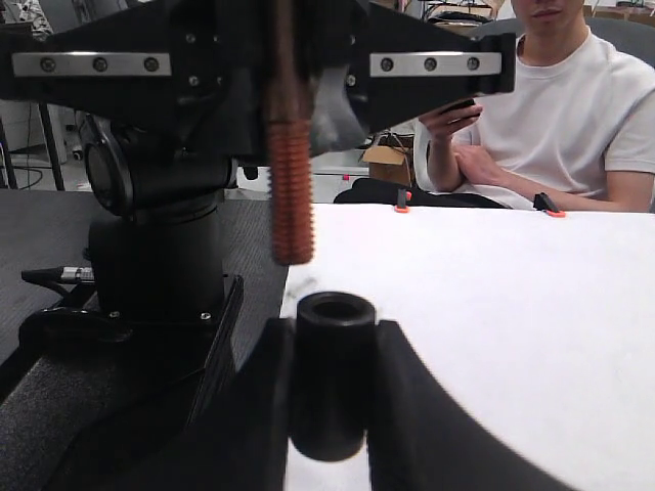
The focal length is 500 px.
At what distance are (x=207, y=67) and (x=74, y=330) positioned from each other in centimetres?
31.5

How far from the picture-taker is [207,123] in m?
0.144

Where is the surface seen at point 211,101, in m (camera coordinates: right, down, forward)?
(-0.035, -0.035, 0.143)

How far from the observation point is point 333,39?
10.4 centimetres

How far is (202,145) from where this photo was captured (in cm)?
14.9

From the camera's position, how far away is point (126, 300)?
0.386 meters

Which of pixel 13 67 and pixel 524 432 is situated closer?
pixel 13 67

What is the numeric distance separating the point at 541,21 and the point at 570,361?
2.234 feet

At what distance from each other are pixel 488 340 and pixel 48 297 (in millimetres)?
378

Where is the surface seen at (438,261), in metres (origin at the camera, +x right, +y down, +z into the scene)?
(0.105, 0.038, 0.505)

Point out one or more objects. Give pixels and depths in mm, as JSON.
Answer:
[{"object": "black sleeve", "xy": [331, 385], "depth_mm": 104}]

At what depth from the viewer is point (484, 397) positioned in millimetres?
334

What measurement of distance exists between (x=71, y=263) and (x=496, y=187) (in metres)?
0.768

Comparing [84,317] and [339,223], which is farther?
[339,223]

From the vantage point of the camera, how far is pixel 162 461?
65mm

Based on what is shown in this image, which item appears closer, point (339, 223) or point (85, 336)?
point (85, 336)

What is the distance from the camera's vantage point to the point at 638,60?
0.953 metres

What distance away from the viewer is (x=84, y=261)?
0.500 metres
